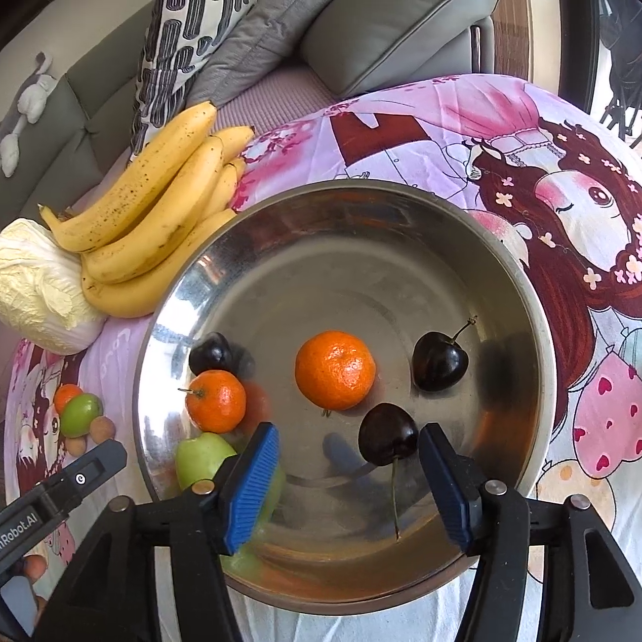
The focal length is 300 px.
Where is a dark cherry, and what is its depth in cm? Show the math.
Pixel: (387, 435)
Edges: (358, 446), (414, 421)
Size in the image = √((414 − 358)² + (446 − 421)²) = 61 px
True size ≈ 2.7 cm
Distance from the camera = focal length × true size / size in the image = 300 × 2.7 / 61 = 13.3 cm
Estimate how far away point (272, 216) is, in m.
0.182
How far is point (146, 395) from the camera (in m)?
0.165
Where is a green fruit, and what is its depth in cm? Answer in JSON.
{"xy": [202, 460], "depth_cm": 13.4}
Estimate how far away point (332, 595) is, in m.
0.101
